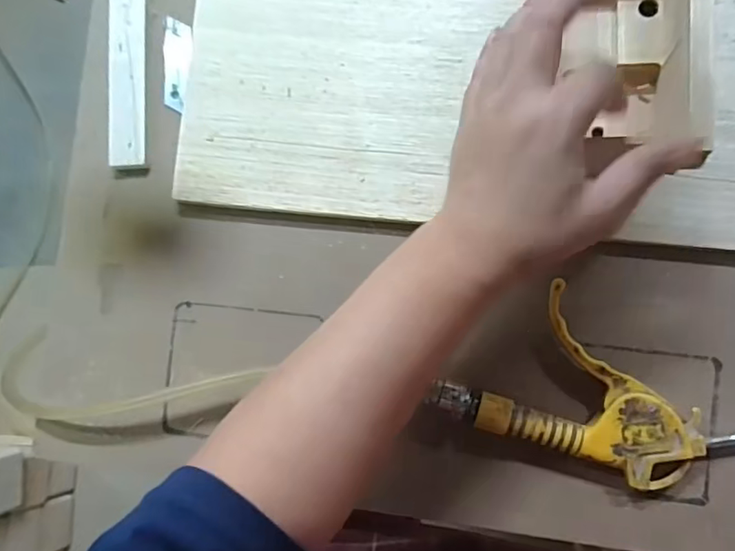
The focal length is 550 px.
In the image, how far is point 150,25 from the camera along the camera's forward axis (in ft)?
1.274

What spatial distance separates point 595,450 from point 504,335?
0.082 metres

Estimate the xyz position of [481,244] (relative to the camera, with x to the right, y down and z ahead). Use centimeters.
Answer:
(5.1, -1.3, 23.8)

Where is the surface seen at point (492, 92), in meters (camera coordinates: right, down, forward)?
(0.057, -0.081, 0.248)

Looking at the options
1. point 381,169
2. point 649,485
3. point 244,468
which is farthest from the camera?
point 381,169

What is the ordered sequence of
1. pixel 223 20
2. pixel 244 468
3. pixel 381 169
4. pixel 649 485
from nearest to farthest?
pixel 244 468 → pixel 649 485 → pixel 381 169 → pixel 223 20

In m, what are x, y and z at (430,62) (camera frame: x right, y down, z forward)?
(0.040, -0.128, 0.341)

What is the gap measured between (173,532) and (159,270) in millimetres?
194

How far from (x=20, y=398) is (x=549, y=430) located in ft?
1.124

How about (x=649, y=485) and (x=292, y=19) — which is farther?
(x=292, y=19)

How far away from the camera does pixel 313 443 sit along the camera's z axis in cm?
23.1

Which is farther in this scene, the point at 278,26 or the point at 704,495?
the point at 278,26

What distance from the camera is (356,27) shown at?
354 mm

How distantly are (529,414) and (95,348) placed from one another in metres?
0.283

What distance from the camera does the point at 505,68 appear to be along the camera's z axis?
0.248 m

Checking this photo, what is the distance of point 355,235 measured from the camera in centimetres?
34.7

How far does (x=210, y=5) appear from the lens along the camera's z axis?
38.1cm

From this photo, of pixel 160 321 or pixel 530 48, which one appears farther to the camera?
pixel 160 321

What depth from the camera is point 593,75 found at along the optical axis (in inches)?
9.19

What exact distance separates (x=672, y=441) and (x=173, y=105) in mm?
369

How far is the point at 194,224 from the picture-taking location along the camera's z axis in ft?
1.197

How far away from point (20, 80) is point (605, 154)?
0.924 metres

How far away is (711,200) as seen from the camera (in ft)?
0.978
